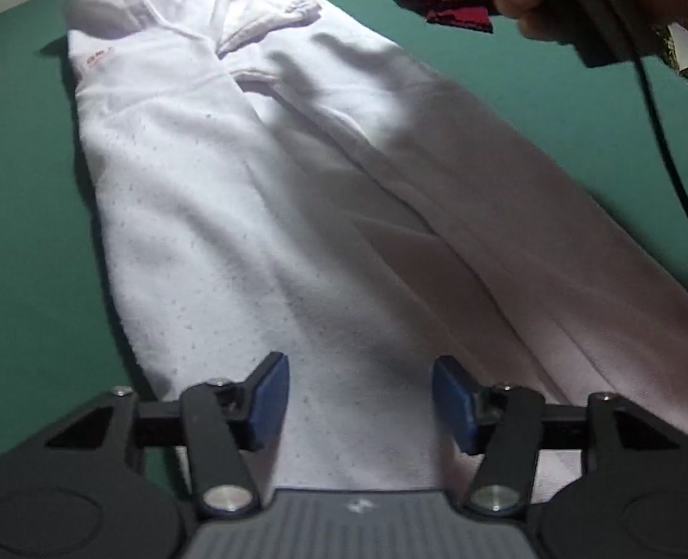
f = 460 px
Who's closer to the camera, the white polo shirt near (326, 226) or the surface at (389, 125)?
The white polo shirt near (326, 226)
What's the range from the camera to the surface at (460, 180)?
0.222m
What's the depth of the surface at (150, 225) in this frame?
0.188m
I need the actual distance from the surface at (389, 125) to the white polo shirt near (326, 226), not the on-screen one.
0.086m
